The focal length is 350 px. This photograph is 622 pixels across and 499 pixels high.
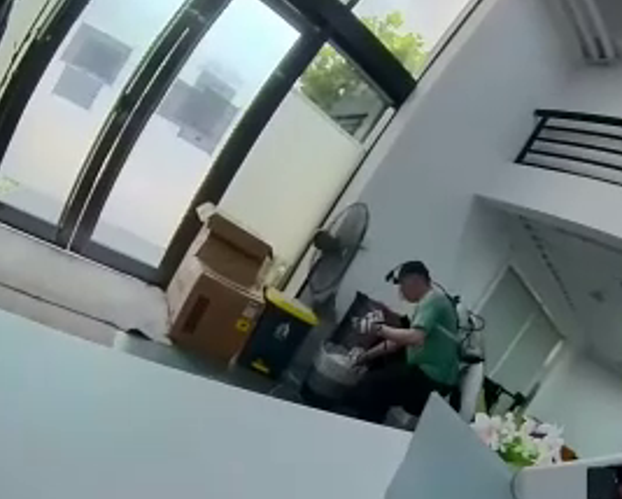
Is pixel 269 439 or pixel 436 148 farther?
pixel 436 148

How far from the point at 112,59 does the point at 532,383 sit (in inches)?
288.72

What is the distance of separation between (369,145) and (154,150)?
5.978 ft

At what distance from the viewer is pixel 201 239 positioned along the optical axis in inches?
101.09

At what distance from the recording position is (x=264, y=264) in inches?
107.91

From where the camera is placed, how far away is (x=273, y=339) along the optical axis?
2.401 m

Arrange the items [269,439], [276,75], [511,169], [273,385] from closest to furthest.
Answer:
[269,439] < [273,385] < [276,75] < [511,169]

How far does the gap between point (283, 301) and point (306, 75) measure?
1908 mm

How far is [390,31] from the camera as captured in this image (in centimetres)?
313.6

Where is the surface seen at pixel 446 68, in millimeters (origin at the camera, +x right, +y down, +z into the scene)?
(1173, -1719, 3116)

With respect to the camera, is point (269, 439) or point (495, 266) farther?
point (495, 266)

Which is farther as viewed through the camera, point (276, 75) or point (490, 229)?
point (490, 229)

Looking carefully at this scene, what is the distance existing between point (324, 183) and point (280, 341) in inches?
60.71

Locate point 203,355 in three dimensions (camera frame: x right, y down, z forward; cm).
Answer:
(-71.6, 66.5, 221.6)

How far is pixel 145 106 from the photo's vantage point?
2561mm

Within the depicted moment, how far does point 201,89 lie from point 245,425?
111.90 inches

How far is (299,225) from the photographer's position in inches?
128.59

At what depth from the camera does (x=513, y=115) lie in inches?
138.94

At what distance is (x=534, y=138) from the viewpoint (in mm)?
3603

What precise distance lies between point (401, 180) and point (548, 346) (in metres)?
4.629

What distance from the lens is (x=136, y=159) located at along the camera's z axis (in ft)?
8.637

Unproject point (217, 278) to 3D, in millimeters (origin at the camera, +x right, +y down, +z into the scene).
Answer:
(-593, 171, 2255)

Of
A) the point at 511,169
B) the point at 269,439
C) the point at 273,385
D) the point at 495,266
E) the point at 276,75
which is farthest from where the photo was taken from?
the point at 495,266
